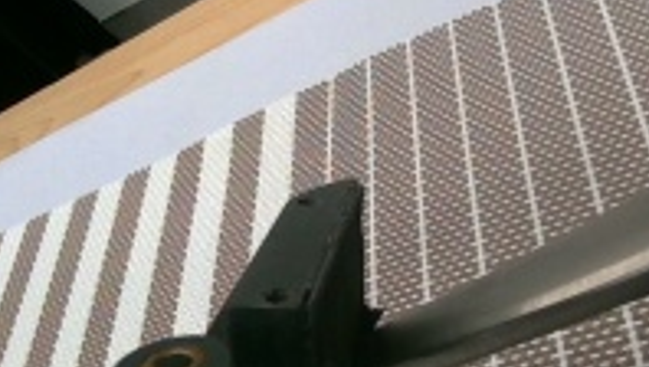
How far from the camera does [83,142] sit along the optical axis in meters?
0.280

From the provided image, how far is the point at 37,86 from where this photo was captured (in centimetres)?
147.8

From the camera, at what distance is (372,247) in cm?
16.4

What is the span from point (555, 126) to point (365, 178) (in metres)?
0.050

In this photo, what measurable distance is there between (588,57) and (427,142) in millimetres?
43

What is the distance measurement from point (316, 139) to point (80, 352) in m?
0.087

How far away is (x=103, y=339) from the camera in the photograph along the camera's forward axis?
0.673 ft

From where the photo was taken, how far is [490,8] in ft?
0.611

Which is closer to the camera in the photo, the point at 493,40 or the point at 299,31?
the point at 493,40

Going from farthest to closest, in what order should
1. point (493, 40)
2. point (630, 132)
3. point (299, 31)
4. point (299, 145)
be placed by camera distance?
point (299, 31) > point (299, 145) > point (493, 40) > point (630, 132)

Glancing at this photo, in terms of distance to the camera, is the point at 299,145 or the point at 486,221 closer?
the point at 486,221

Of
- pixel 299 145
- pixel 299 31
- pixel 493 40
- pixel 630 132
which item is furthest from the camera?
pixel 299 31

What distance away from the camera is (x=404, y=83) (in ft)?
0.621

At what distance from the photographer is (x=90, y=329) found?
211mm

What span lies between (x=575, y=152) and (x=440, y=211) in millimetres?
32

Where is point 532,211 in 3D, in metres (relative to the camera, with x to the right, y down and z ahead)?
(0.043, 0.006, 0.142)

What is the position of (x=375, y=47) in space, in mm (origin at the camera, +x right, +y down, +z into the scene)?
(15, -39, 206)

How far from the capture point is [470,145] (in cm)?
16.3

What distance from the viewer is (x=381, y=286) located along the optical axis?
0.511ft

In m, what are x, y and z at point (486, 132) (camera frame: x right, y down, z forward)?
(0.038, -0.012, 0.162)

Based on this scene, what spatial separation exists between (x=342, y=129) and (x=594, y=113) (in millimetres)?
71

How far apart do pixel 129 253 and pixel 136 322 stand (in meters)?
0.027
